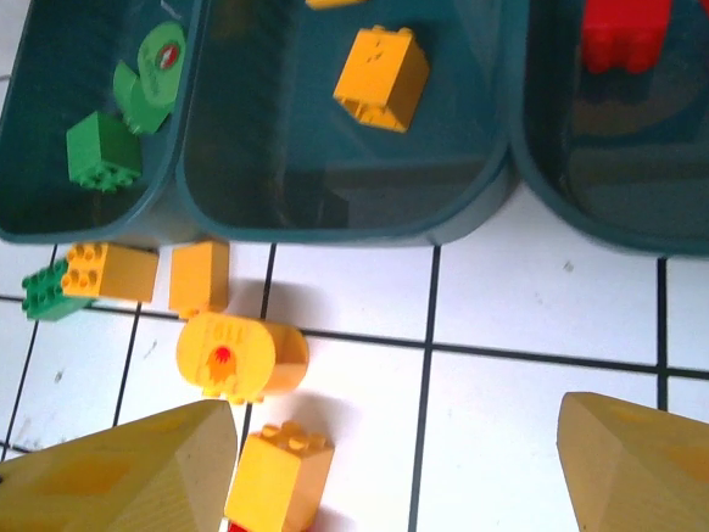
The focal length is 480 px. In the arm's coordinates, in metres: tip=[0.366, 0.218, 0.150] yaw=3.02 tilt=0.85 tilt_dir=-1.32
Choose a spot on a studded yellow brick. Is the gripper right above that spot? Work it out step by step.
Studded yellow brick: pixel (277, 470)
Spot straight below the gripper: (510, 407)
Offset right in the image ~ -0.101 m
Offset up in the image ~ -0.026 m
Image right, in the arm's axes = (cos(yaw), sin(yaw)) = (cos(3.02), sin(3.02)) = (-0.993, 0.121)
Image up, in the arm's axes = (-sin(yaw), cos(yaw)) = (-0.121, -0.993)
Move = offset right * image right + offset up * image up = -0.101 * (-0.993, 0.121) + (-0.026) * (-0.121, -0.993) = (0.103, 0.014) m
Goal = tip + move = (0.366, 0.218) + (0.103, 0.014) = (0.469, 0.232) m
Distance to move = sqrt(0.103**2 + 0.014**2) = 0.104 m
Lined up (within 0.02 m)? 0.104 >= 0.02, so no
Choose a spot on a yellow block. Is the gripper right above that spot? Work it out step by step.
Yellow block: pixel (111, 272)
Spot straight below the gripper: (510, 407)
Offset right in the image ~ -0.220 m
Offset up in the image ~ 0.078 m
Image right, in the arm's axes = (cos(yaw), sin(yaw)) = (cos(3.02), sin(3.02)) = (-0.993, 0.121)
Image up, in the arm's axes = (-sin(yaw), cos(yaw)) = (-0.121, -0.993)
Move = offset right * image right + offset up * image up = -0.220 * (-0.993, 0.121) + 0.078 * (-0.121, -0.993) = (0.209, -0.104) m
Goal = tip + move = (0.366, 0.218) + (0.209, -0.104) = (0.575, 0.114) m
Distance to move = sqrt(0.209**2 + (-0.104)**2) = 0.233 m
Lined up (within 0.02 m)? 0.233 >= 0.02, so no
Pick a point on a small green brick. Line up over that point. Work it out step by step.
Small green brick: pixel (43, 289)
Spot straight below the gripper: (510, 407)
Offset right in the image ~ -0.302 m
Offset up in the image ~ 0.078 m
Image right, in the arm's axes = (cos(yaw), sin(yaw)) = (cos(3.02), sin(3.02)) = (-0.993, 0.121)
Image up, in the arm's axes = (-sin(yaw), cos(yaw)) = (-0.121, -0.993)
Move = offset right * image right + offset up * image up = -0.302 * (-0.993, 0.121) + 0.078 * (-0.121, -0.993) = (0.290, -0.114) m
Goal = tip + move = (0.366, 0.218) + (0.290, -0.114) = (0.656, 0.104) m
Distance to move = sqrt(0.290**2 + (-0.114)**2) = 0.312 m
Lined up before the move (within 0.02 m)? 0.312 >= 0.02, so no
